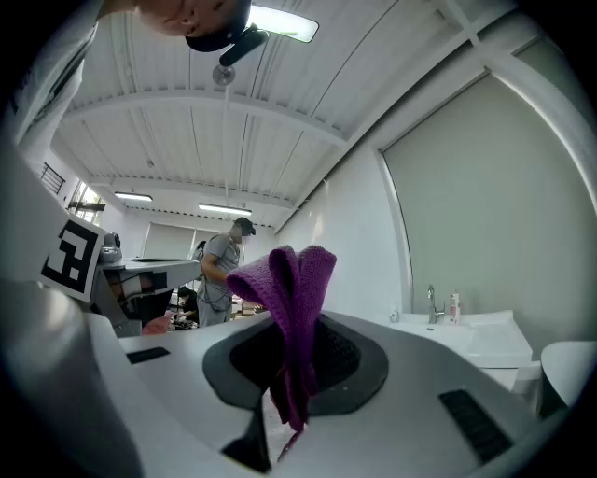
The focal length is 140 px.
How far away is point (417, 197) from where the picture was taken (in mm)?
1058

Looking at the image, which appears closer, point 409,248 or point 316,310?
point 316,310

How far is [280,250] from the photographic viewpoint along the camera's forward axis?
9.2 cm

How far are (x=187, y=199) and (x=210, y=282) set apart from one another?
10.475 feet

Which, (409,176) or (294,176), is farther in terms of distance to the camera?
(294,176)

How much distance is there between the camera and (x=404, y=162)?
3.867ft

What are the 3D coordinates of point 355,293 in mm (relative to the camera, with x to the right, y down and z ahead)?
(594, 578, 1390)

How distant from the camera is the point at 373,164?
138.5 centimetres

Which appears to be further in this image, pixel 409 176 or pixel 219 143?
pixel 219 143

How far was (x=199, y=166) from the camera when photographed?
2100mm

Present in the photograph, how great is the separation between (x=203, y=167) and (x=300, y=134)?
184.5 cm

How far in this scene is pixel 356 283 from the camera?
141.0 cm

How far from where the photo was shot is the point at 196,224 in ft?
12.578

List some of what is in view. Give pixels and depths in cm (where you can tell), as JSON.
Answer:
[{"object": "sink cabinet", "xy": [471, 338]}, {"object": "cloth", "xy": [291, 308], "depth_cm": 8.3}]

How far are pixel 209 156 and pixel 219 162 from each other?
0.688 ft

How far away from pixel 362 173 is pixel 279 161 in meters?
1.340

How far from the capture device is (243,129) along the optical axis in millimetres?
1524

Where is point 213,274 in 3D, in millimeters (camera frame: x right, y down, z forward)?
(-719, 295, 1043)
